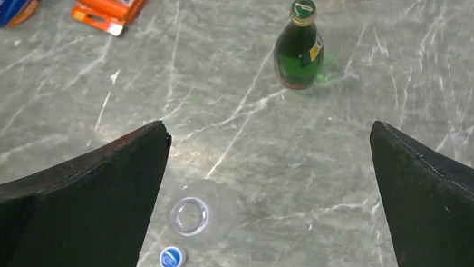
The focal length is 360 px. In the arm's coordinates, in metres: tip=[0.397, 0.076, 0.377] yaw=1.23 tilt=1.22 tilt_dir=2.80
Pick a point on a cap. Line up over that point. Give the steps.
Cap: at (172, 258)
Where the gripper would land: (282, 189)
Offset right in the image ≈ -0.141 m
Offset up in the image ≈ -0.086 m
Image right, in the arm's axes = (cos(yaw), sin(yaw)) = (cos(1.23), sin(1.23)) = (0.334, 0.942)
Image up, in the arm's axes = (-sin(yaw), cos(yaw)) = (-0.942, 0.334)
Move = offset right × image right + offset up × image up = -0.141 × (0.334, 0.942) + (-0.086) × (-0.942, 0.334) = (0.034, -0.162) m
Goal = tip + move = (0.397, 0.076) + (0.034, -0.162) = (0.431, -0.086) m
Length of the move = √(0.034² + (-0.162)²) = 0.166 m
Lined up before moving (within 0.02 m)? 0.166 ≥ 0.02, so no
